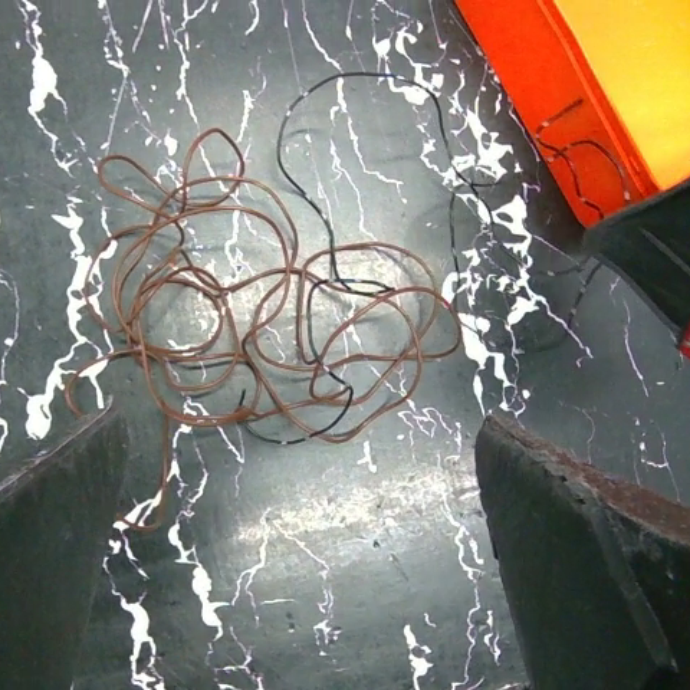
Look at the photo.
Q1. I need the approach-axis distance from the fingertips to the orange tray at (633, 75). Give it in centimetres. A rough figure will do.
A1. 26

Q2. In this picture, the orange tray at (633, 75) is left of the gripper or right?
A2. right

